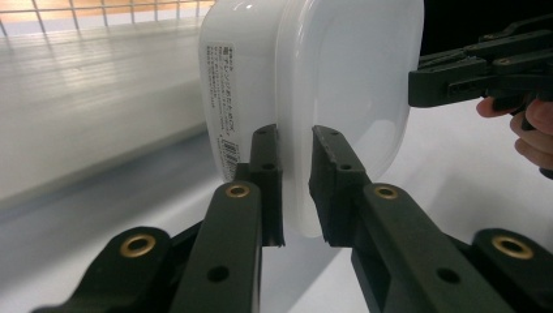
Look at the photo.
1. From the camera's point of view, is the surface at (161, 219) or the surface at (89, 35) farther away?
The surface at (89, 35) sits farther back.
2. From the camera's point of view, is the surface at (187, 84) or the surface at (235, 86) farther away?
The surface at (187, 84) sits farther back.
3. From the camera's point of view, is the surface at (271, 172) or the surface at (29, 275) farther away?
The surface at (29, 275) sits farther back.
